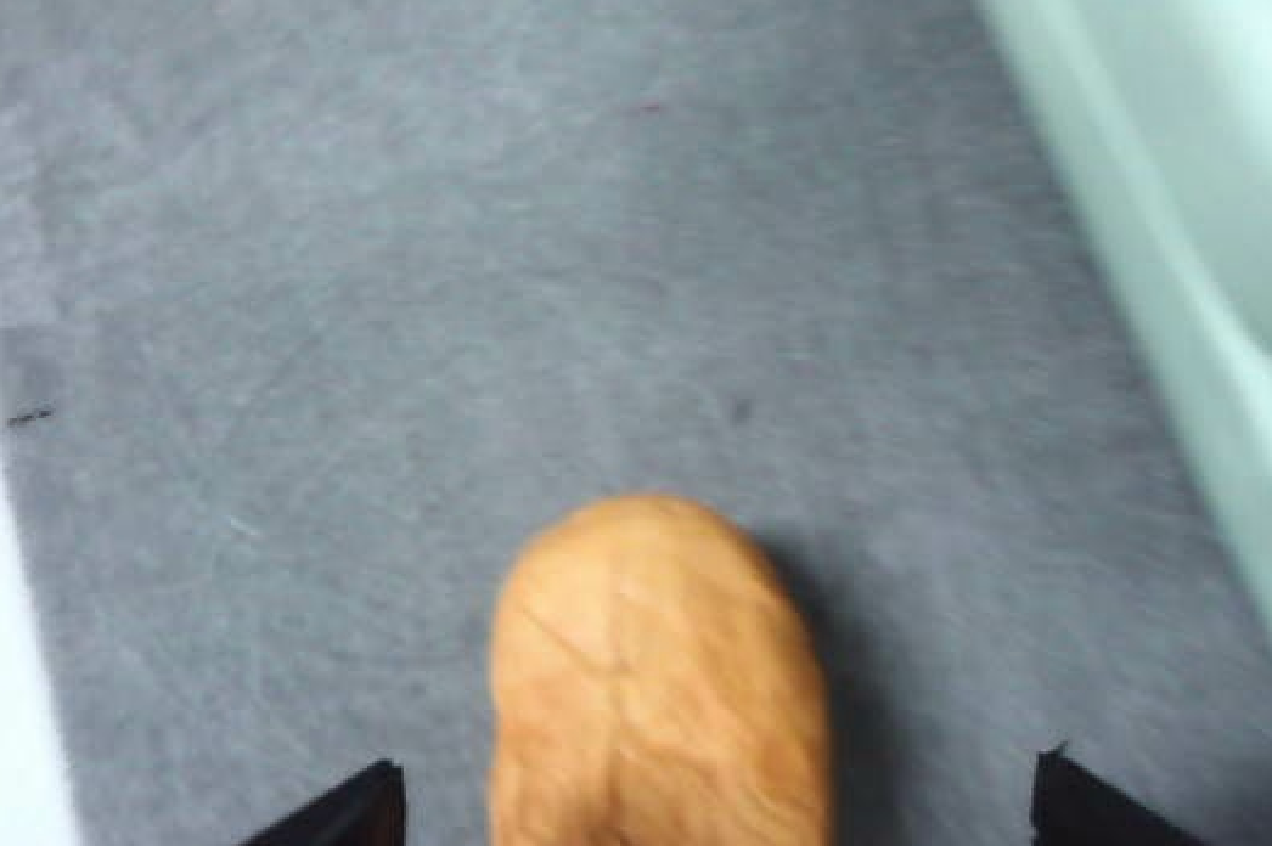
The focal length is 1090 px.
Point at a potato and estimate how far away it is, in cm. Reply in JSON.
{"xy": [662, 813], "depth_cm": 13.6}
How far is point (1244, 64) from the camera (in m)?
0.129
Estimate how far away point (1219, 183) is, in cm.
13.8
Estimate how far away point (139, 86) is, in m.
0.238
